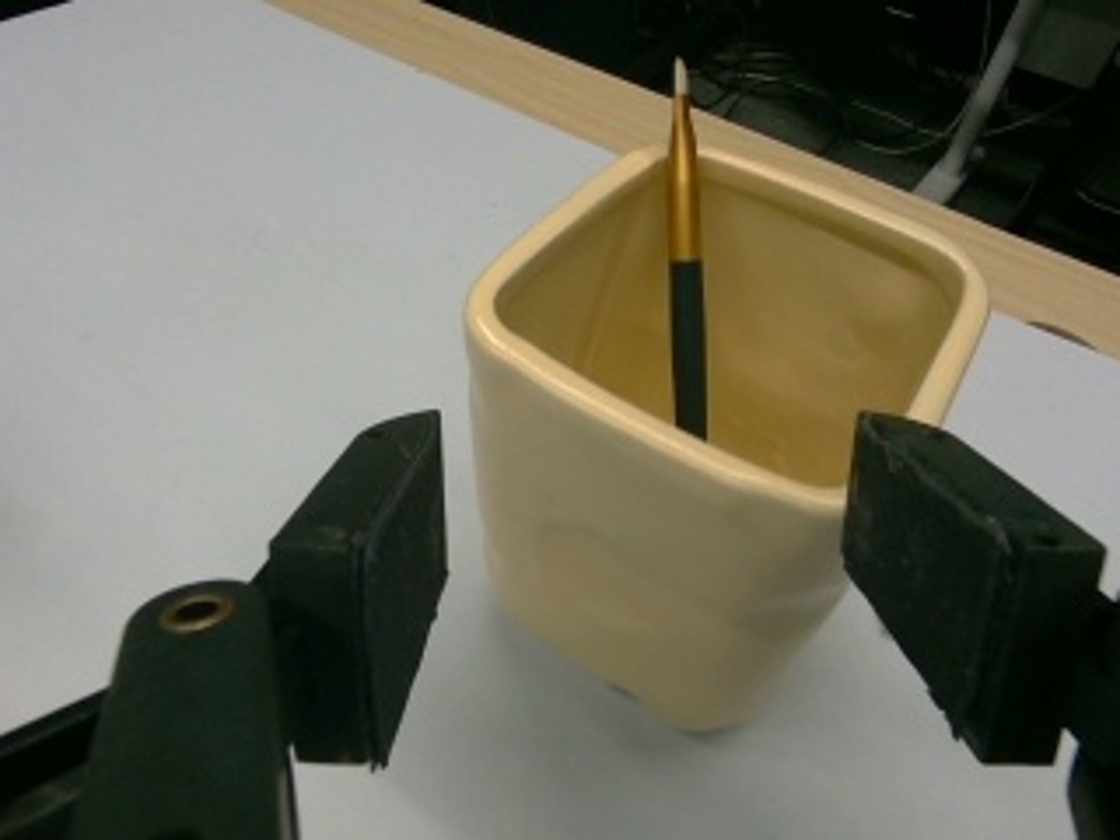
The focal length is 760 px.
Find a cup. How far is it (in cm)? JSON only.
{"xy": [663, 533], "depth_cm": 13.1}
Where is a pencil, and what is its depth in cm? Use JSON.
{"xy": [684, 246], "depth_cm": 16.8}
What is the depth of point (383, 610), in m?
0.072
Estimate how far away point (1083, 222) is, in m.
0.846
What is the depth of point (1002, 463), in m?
0.260
